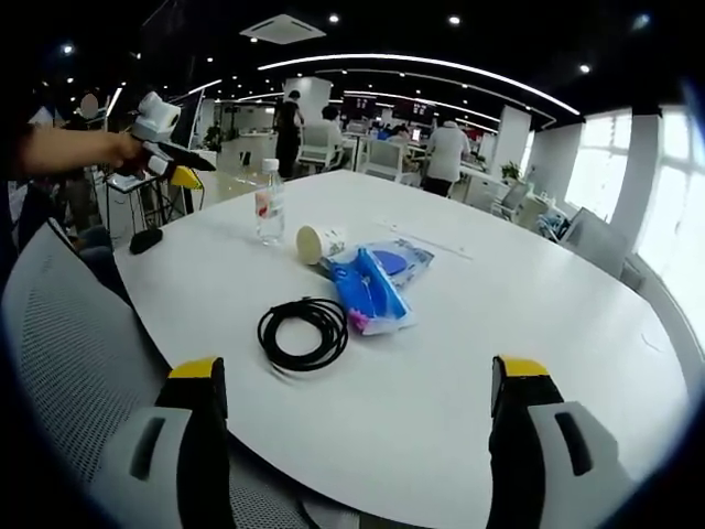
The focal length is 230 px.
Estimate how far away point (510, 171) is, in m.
2.816
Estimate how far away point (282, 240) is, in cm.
49.3
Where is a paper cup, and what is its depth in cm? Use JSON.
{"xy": [316, 243], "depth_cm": 40.2}
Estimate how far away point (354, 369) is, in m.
0.257
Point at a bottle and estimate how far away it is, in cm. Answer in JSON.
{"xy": [270, 195], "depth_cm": 41.3}
